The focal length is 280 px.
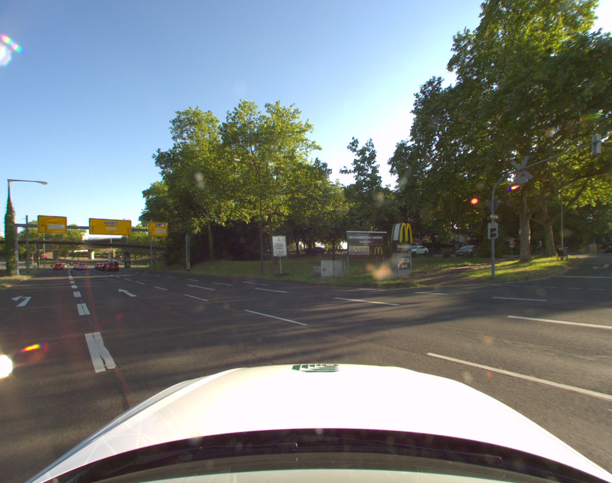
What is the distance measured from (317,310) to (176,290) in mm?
10547

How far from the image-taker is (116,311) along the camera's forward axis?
30.3 feet

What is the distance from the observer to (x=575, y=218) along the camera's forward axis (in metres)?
37.9

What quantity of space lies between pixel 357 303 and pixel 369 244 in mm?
9198

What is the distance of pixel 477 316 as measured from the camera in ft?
22.1

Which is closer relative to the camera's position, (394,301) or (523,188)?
(394,301)

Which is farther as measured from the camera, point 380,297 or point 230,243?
point 230,243

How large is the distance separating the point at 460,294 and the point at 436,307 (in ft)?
11.3

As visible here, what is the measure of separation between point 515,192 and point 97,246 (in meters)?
84.3

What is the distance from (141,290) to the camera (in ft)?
51.5

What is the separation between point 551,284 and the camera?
12.5 metres

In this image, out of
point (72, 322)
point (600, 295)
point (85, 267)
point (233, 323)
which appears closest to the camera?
point (233, 323)

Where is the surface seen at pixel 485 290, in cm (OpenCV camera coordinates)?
(742, 203, 1147)

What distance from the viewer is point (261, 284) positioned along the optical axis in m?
18.1

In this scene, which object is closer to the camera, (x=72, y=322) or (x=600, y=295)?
(x=72, y=322)

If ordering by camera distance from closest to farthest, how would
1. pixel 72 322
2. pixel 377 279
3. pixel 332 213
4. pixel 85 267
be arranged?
1. pixel 72 322
2. pixel 377 279
3. pixel 332 213
4. pixel 85 267

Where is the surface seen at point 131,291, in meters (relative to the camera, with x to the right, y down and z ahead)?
(-9.52, 2.71, 15.54)

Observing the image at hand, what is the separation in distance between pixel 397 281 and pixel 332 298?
5283 millimetres

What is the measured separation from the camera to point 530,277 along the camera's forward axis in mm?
14933

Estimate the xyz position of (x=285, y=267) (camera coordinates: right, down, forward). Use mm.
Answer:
(-2003, 2560, 28381)

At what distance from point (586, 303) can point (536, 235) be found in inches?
2257

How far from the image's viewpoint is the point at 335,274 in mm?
18449

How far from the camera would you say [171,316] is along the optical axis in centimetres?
811
